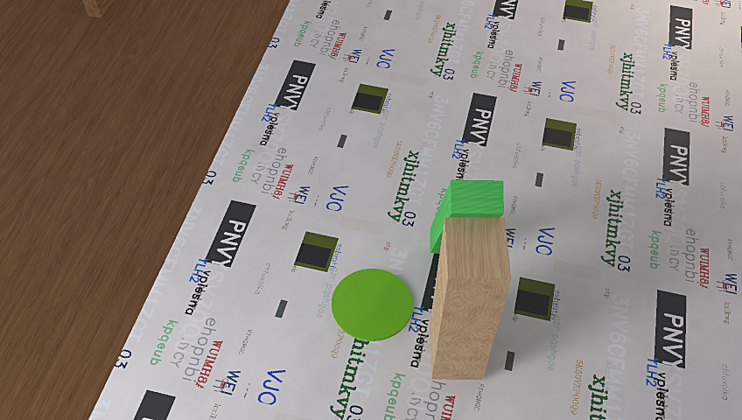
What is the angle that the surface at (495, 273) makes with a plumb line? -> Approx. 89°
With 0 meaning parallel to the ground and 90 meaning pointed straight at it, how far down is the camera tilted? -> Approx. 54°
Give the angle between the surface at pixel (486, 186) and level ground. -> Approx. 25°
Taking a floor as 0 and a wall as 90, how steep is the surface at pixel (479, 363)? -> Approx. 90°
